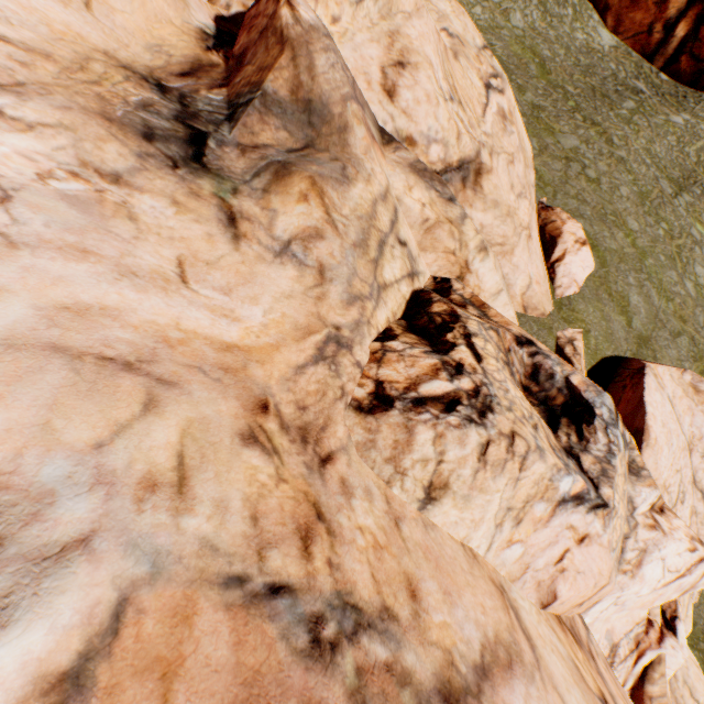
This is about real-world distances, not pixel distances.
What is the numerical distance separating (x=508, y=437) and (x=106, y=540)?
415cm

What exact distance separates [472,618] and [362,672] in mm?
1521

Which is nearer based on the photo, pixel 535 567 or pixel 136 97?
pixel 535 567

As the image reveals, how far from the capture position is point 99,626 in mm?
1833

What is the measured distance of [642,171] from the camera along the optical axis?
58.9ft

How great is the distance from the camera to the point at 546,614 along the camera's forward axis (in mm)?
4727

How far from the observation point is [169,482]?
260cm

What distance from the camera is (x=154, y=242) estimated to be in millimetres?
4297

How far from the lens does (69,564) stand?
1.92 m

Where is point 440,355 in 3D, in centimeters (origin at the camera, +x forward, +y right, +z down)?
(520, 131, 6)

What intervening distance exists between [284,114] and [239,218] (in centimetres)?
249

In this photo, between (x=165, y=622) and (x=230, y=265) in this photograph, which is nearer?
(x=165, y=622)

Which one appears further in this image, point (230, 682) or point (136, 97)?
point (136, 97)

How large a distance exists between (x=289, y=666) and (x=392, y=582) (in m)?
1.21

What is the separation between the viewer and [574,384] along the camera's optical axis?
625 centimetres

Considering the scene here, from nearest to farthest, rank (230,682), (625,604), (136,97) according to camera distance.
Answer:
(230,682), (136,97), (625,604)

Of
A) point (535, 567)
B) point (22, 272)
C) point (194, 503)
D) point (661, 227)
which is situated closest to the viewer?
point (194, 503)

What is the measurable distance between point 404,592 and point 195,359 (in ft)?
9.59

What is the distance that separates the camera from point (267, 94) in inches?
239

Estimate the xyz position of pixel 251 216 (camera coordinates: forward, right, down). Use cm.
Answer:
(533, -152, -206)

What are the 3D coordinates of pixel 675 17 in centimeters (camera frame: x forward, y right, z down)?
(2244, 2065, -2135)

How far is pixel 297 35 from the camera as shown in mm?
6277

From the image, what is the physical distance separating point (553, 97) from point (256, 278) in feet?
72.6
